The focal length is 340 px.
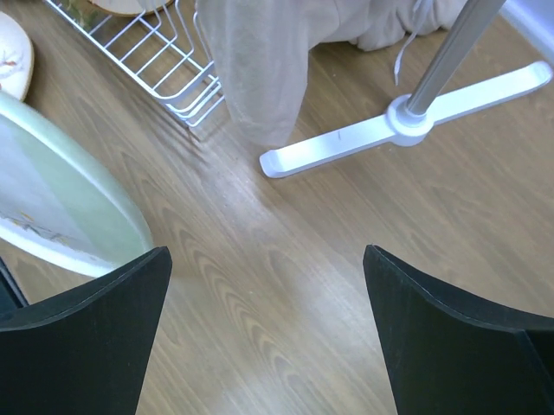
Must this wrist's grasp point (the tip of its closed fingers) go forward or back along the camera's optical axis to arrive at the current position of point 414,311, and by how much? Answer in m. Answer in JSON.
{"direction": "back", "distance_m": 0.055}

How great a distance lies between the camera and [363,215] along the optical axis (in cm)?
40.4

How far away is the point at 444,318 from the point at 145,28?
1.662 feet

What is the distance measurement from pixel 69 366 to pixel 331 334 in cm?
33.4

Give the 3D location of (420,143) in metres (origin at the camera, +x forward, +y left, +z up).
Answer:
(0.422, -0.176, 0.082)

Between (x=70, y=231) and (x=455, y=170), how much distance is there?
411 millimetres

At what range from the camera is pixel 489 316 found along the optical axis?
0.071 meters

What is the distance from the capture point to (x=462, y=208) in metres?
0.405

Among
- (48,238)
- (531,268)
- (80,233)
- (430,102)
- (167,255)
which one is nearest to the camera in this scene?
(167,255)

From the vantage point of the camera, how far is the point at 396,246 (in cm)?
39.6

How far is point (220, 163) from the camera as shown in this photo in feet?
1.370

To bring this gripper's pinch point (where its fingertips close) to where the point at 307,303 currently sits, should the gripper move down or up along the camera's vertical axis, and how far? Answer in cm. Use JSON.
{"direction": "down", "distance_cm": 8.7}

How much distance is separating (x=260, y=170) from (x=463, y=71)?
0.299 m

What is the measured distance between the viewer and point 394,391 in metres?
0.114

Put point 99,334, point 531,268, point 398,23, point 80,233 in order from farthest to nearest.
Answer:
point 398,23
point 531,268
point 80,233
point 99,334

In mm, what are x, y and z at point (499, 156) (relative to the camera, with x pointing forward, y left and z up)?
(419, -274, 66)

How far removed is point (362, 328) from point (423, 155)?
0.726ft

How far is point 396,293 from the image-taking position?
10.9cm

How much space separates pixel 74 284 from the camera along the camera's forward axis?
389mm

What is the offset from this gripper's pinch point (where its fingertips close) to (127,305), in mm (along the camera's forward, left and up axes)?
(-42, 42, -11)

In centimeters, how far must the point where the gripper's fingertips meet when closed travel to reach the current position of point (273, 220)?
25.4

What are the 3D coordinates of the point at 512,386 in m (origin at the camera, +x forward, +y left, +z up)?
(0.058, -0.040, -0.031)

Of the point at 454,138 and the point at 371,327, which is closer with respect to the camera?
the point at 371,327

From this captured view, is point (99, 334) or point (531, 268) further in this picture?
point (531, 268)

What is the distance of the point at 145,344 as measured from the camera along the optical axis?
0.396ft
